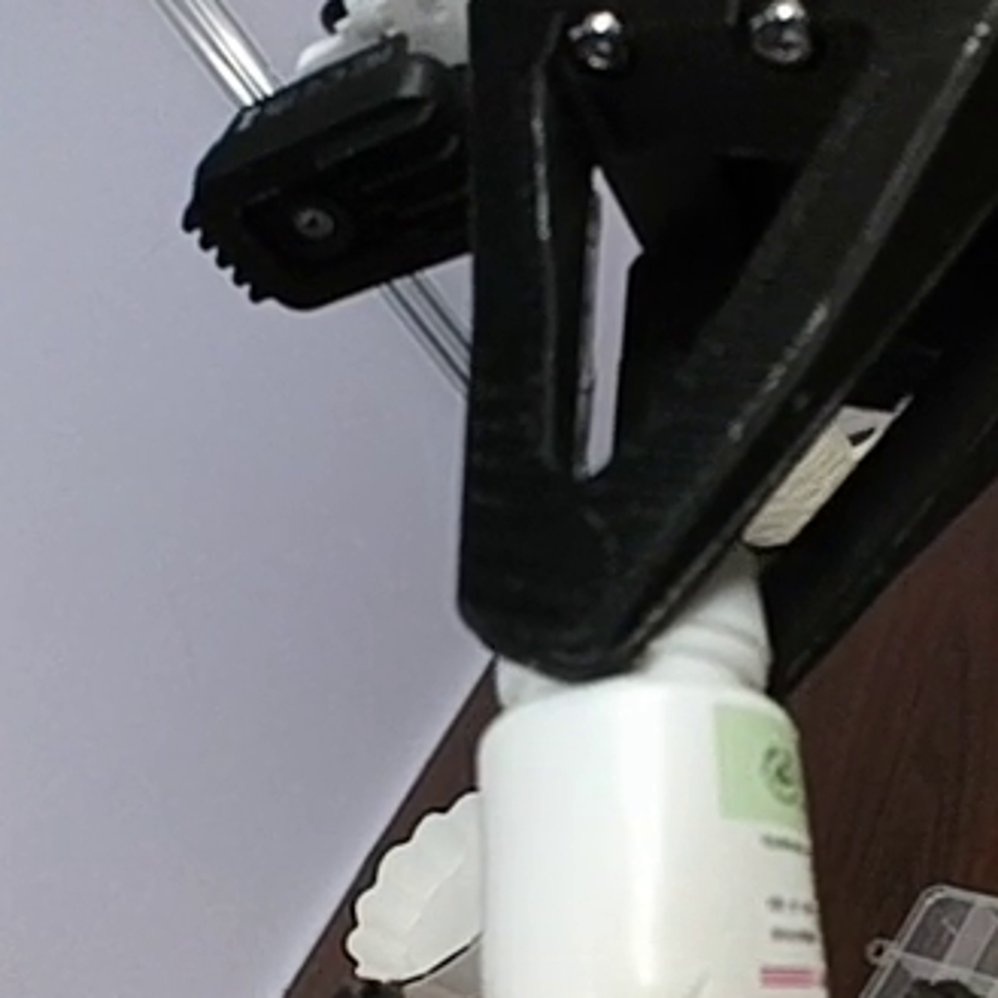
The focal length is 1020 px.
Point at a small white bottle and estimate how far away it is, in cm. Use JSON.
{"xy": [653, 954], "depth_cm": 7.1}
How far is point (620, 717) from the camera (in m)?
0.08
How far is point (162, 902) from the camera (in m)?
0.60
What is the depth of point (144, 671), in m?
0.64
